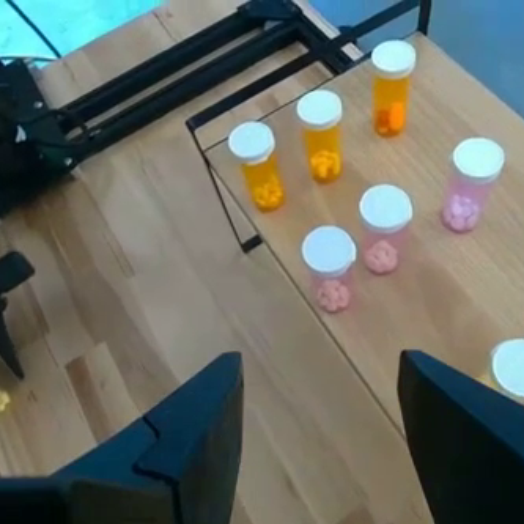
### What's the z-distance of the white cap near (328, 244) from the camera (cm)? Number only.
26.1

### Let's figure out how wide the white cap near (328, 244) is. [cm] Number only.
2.7

